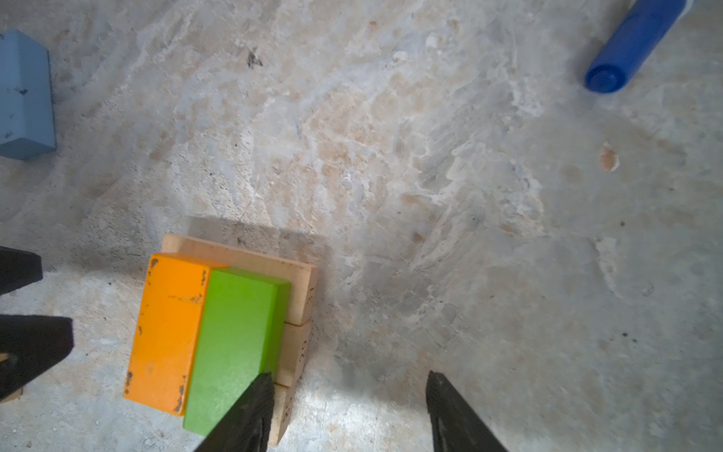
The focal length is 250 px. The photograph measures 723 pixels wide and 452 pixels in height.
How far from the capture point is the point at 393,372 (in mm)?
119

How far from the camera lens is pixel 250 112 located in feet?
0.44

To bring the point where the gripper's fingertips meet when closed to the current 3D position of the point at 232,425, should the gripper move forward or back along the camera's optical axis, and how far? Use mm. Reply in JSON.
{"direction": "back", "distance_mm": 26}

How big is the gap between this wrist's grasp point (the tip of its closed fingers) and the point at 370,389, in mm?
32

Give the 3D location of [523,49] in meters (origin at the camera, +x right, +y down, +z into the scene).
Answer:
(0.082, -0.084, 0.117)

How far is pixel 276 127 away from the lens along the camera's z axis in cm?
13.2

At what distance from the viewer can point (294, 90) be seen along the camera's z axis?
13.2 cm

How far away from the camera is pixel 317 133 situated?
5.09 inches

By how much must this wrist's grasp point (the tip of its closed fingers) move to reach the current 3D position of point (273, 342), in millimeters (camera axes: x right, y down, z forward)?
(-29, -13, 9)

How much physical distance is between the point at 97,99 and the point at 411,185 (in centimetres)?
18.6

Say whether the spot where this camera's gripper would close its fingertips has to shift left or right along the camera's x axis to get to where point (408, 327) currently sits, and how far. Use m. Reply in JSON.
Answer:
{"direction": "right", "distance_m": 0.029}

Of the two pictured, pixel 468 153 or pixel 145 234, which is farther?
pixel 145 234

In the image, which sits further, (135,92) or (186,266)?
(135,92)

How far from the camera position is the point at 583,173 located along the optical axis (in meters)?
0.11

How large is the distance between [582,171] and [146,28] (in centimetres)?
23.7

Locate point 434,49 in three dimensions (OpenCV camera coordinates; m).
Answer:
(0.042, -0.088, 0.123)

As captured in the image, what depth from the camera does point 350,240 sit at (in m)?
0.12

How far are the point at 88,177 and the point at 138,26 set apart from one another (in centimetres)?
8.6

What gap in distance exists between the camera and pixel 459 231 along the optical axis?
118 millimetres

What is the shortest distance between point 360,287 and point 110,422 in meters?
0.15

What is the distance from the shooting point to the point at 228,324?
10.1 centimetres

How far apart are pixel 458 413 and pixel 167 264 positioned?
0.388 feet

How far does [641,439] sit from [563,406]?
30 mm

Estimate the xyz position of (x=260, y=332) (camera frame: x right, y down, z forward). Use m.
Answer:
(-0.034, 0.032, 0.099)
